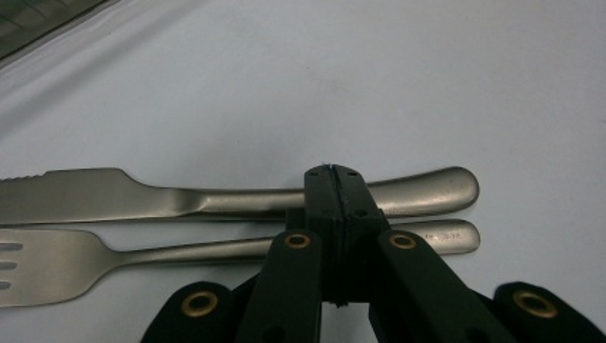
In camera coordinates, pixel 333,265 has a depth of 7.7 centimetres.
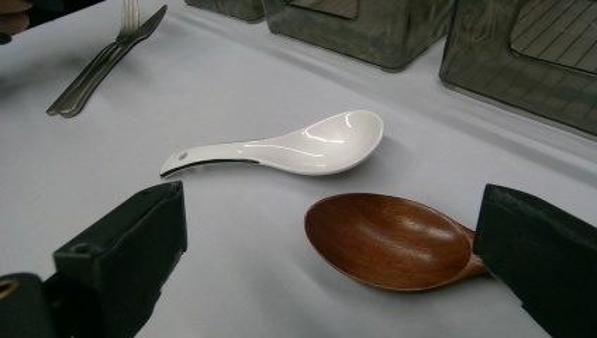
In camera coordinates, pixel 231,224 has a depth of 15.6 centimetres.
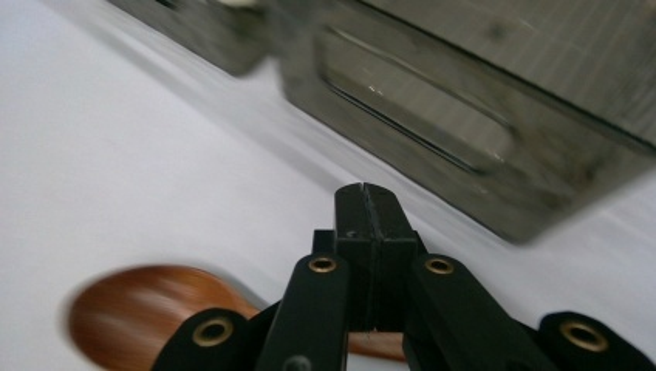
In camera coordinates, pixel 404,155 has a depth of 15.2 centimetres.
